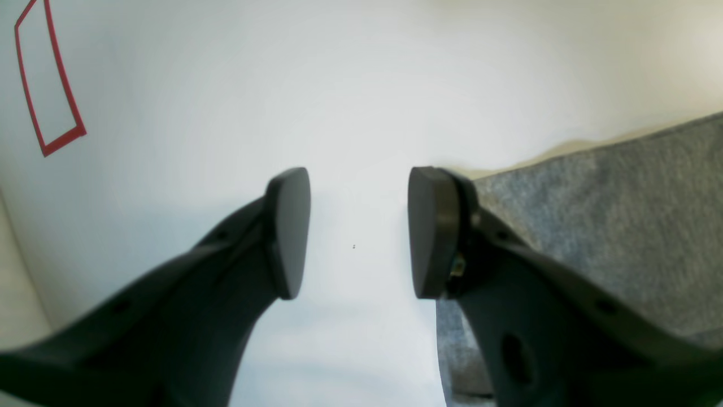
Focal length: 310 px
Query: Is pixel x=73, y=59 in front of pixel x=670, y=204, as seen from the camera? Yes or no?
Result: No.
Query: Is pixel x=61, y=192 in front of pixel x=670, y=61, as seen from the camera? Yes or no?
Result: No.
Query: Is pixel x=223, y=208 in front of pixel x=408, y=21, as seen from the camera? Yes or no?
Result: No.
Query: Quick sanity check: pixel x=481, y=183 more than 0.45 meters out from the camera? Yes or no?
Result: No.
